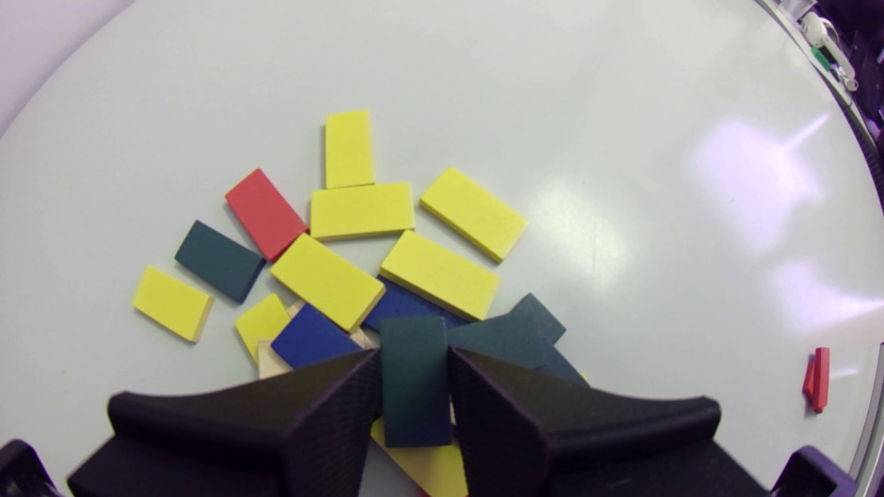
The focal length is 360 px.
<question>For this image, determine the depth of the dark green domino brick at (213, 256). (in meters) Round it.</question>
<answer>0.14 meters</answer>
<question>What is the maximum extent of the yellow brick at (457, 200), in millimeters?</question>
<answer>41 millimeters</answer>
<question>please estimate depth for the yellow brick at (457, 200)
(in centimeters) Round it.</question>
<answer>14 centimeters</answer>
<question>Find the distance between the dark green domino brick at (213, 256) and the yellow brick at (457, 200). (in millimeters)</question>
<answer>106 millimeters</answer>
